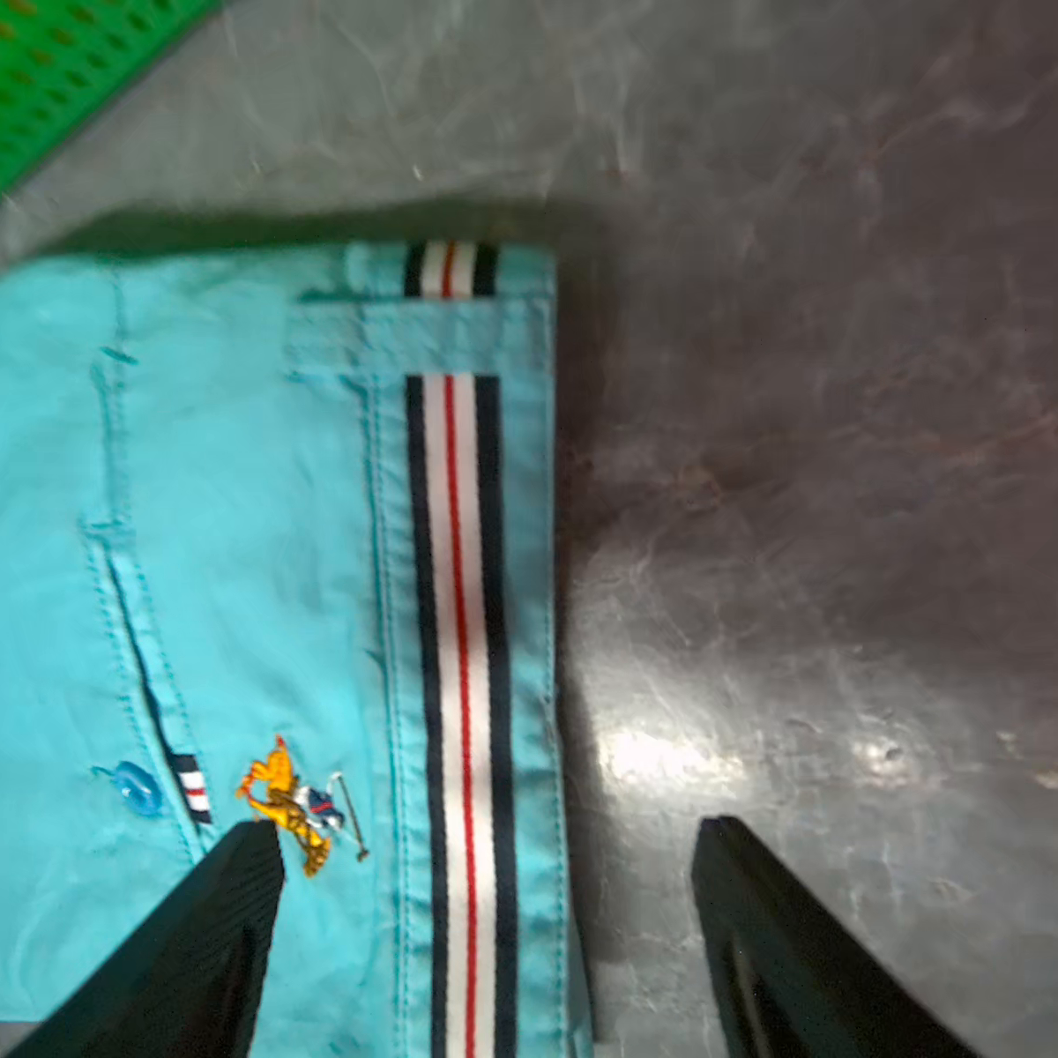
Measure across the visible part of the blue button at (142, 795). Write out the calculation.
True span ~ 1.7 cm
Edge pixels: (122, 762), (155, 816)
Span in pixels = sqrt((155 - 122)**2 + (816 - 762)**2) = 63 px
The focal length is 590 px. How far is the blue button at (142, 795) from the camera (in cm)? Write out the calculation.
Distance = focal length * true span / span in pixels = 590 * 1.7 / 63 = 15.9 cm
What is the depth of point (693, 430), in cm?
13.5
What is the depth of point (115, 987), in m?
0.064
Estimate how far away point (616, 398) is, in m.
0.140
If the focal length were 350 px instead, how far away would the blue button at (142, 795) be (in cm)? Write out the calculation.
Distance = focal length * true span / span in pixels = 350 * 1.7 / 63 = 9.4 cm
